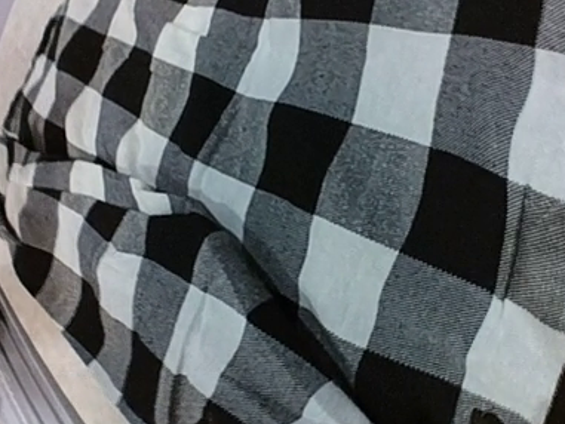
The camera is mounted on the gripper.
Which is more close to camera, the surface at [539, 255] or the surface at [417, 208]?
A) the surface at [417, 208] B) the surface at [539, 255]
B) the surface at [539, 255]
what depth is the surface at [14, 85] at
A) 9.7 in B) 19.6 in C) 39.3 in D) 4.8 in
B) 19.6 in
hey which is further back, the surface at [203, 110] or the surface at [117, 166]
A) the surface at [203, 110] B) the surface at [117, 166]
B) the surface at [117, 166]
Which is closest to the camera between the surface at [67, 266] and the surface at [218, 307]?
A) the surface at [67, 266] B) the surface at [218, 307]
B) the surface at [218, 307]
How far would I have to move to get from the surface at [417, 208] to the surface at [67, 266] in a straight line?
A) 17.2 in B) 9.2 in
B) 9.2 in
